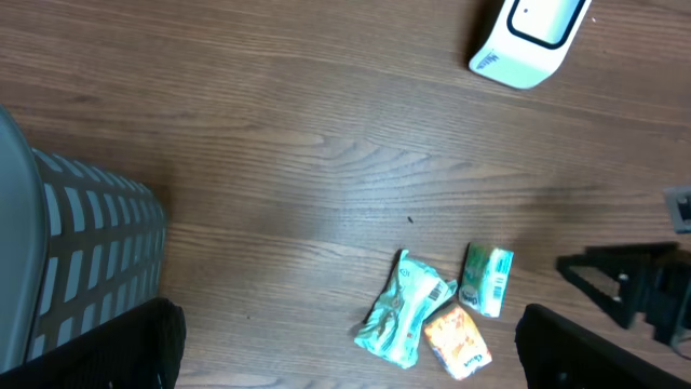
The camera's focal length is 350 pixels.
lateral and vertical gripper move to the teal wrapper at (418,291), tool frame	8 centimetres to the right and 20 centimetres down
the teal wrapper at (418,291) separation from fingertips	32 centimetres
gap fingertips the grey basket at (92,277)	19 centimetres
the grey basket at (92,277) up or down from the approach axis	down
